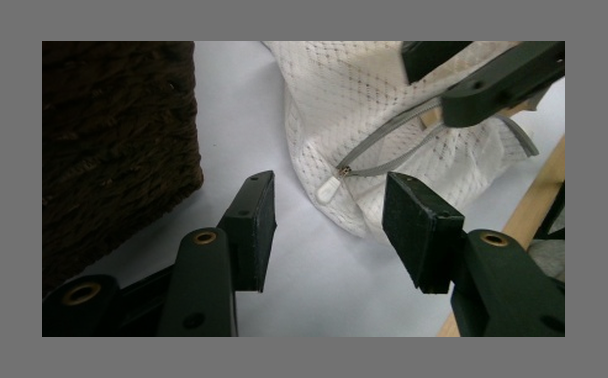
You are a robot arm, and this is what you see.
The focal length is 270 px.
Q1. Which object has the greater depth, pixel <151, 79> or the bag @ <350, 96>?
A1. The bag @ <350, 96>, I'd say.

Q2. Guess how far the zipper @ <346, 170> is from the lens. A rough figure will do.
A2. It's 177 mm away.

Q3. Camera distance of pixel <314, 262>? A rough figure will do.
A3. About 162 mm from the camera.

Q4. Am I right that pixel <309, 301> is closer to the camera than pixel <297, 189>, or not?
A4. Yep

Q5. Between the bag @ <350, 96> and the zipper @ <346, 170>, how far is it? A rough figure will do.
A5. My estimate is 46 mm.

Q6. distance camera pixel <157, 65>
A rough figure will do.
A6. 67 mm from the camera.

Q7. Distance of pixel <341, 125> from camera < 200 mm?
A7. Yep

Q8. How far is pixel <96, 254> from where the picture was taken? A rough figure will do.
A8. I'd say 119 mm.

